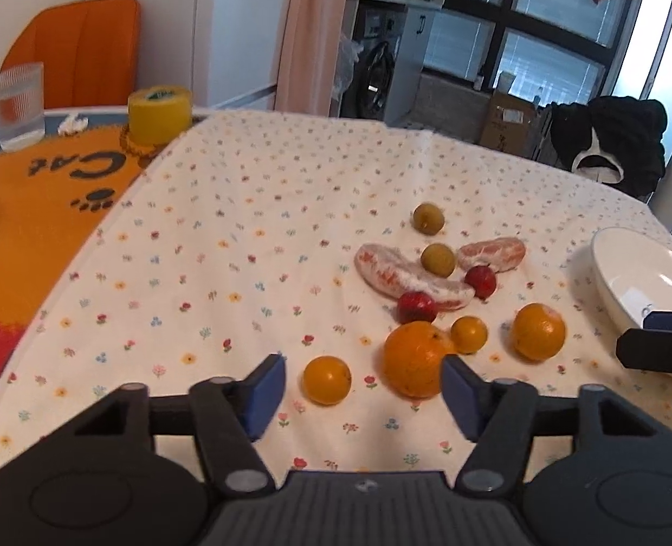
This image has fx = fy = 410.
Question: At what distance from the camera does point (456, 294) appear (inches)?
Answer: About 10.4 inches.

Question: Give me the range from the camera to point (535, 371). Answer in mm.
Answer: 241 millimeters, roughly.

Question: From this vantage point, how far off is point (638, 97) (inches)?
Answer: Roughly 55.9 inches from the viewpoint.

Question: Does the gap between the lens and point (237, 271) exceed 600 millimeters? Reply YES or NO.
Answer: NO

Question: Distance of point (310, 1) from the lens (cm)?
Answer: It's 98.7 centimeters away.

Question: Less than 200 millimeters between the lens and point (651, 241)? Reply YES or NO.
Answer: NO

